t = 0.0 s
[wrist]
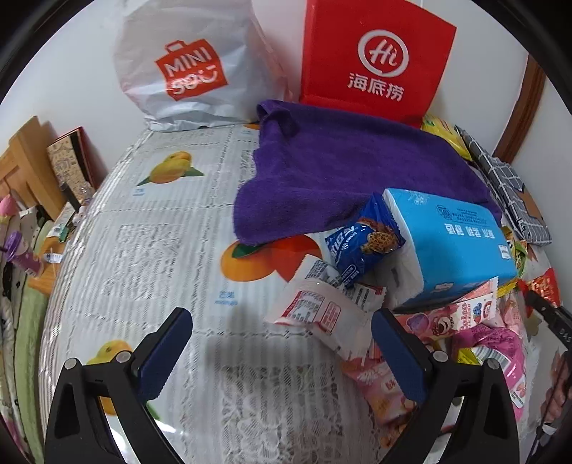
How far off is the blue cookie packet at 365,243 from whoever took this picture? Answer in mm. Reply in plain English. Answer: The distance from the camera to the blue cookie packet at 365,243 is 149 mm.
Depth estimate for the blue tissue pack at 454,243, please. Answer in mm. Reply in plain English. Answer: The picture puts the blue tissue pack at 454,243 at a depth of 123 mm.
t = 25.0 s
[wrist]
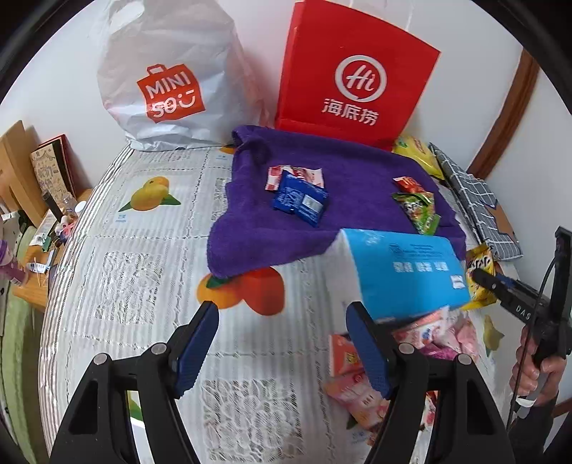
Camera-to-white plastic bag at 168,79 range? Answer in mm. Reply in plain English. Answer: Seen from the camera, the white plastic bag at 168,79 lies at a depth of 196 mm.
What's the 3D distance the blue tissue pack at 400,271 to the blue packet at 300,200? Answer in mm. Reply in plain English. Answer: From the blue tissue pack at 400,271 to the blue packet at 300,200 it is 133 mm.
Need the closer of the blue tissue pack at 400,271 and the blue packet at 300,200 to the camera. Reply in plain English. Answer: Looking at the blue tissue pack at 400,271 and the blue packet at 300,200, what sits nearer the lens is the blue tissue pack.
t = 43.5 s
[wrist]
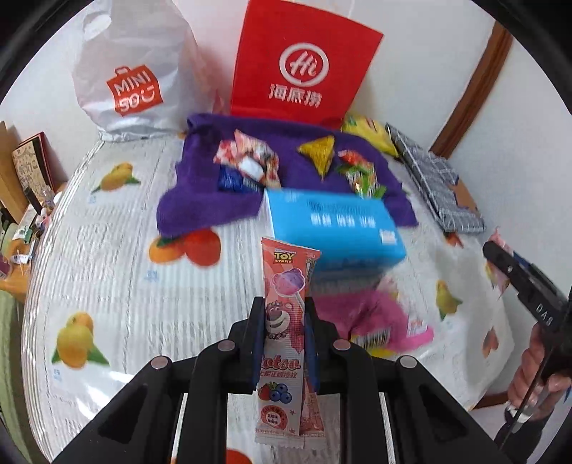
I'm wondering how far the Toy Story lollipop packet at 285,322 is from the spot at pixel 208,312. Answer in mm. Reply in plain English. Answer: The actual distance between the spot at pixel 208,312 and the Toy Story lollipop packet at 285,322 is close to 116 mm.
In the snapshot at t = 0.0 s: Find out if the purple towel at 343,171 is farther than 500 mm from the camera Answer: nope
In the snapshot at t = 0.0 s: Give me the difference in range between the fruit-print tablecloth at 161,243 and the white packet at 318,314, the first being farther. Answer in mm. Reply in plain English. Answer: The additional distance from the camera to the fruit-print tablecloth at 161,243, beyond the white packet at 318,314, is 45 mm.
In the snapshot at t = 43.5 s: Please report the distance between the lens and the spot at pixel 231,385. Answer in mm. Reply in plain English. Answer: The spot at pixel 231,385 has a depth from the camera of 63 mm.
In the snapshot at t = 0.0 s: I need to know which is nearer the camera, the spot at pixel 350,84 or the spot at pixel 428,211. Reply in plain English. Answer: Of the spot at pixel 350,84 and the spot at pixel 428,211, the lower depth value goes to the spot at pixel 428,211.
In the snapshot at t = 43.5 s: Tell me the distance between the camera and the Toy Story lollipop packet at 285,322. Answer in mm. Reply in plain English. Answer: Judging by eye, the Toy Story lollipop packet at 285,322 is 107 mm from the camera.
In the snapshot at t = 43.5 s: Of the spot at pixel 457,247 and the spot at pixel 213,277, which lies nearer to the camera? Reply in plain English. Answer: Measured from the camera, the closer of the spot at pixel 457,247 and the spot at pixel 213,277 is the spot at pixel 213,277.
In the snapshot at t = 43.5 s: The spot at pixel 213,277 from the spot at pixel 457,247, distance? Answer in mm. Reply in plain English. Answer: The distance from the spot at pixel 213,277 to the spot at pixel 457,247 is 456 mm.
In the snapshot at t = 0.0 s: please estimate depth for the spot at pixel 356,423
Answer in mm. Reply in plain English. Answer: The picture puts the spot at pixel 356,423 at a depth of 104 mm.
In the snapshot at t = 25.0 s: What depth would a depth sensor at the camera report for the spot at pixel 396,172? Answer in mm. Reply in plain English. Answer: From the lens, the spot at pixel 396,172 is about 362 mm away.
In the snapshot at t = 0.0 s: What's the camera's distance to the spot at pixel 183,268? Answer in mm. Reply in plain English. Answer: The distance from the camera to the spot at pixel 183,268 is 164 mm.
